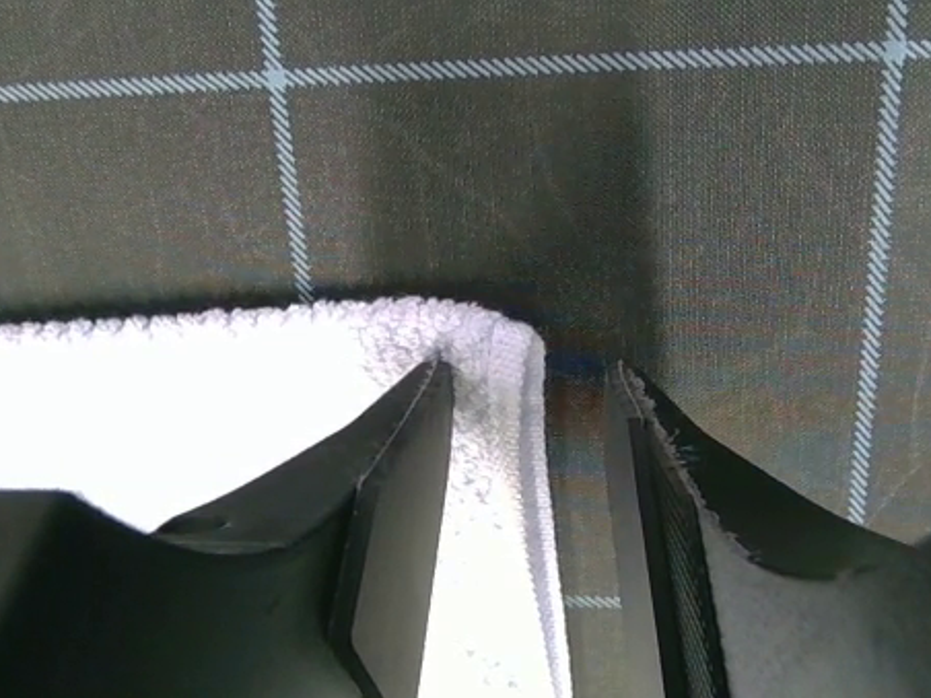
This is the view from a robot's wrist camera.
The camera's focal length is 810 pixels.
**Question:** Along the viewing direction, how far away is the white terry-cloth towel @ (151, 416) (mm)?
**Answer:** 161

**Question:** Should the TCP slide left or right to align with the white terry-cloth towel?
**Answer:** left

